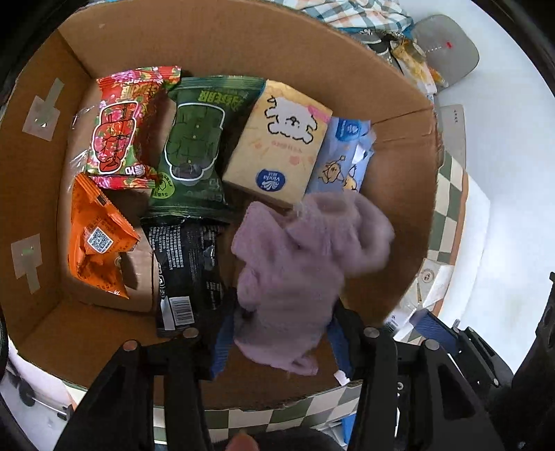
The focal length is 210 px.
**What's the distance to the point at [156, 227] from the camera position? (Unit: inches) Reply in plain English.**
The estimated depth of the point at [156, 227] from the camera is 6 in.

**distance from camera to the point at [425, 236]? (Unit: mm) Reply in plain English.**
The point at [425, 236] is at a depth of 147 mm.

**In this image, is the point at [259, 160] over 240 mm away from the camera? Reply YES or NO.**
NO

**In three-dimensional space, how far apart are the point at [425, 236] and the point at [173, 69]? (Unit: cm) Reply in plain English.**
From the point at [425, 236] to the point at [173, 69] it is 25 cm.

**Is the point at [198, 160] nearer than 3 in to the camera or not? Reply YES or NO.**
NO

